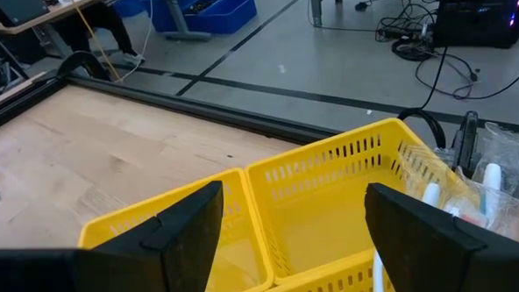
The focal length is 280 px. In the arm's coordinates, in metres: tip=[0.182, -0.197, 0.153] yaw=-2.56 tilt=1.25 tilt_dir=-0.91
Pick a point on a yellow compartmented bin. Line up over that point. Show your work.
Yellow compartmented bin: pixel (240, 279)
Spot straight below the gripper: below the image
Gap right in the image ≈ -0.069 m
Gap up in the image ≈ 0.042 m
Image right, in the arm's axes = (cos(yaw), sin(yaw)) = (cos(-2.56), sin(-2.56)) = (-0.836, -0.549)
Image up, in the arm's axes = (-sin(yaw), cos(yaw)) = (0.549, -0.836)
Move = gap right · image right + gap up · image up = -0.069 · (-0.836, -0.549) + 0.042 · (0.549, -0.836) = (0.081, 0.003) m
Goal = tip + move = (0.182, -0.197) + (0.081, 0.003) = (0.263, -0.194) m
Length of the move = √(0.081² + 0.003²) = 0.081 m
Lined up before moving (within 0.02 m)? 0.081 ≥ 0.02, so no
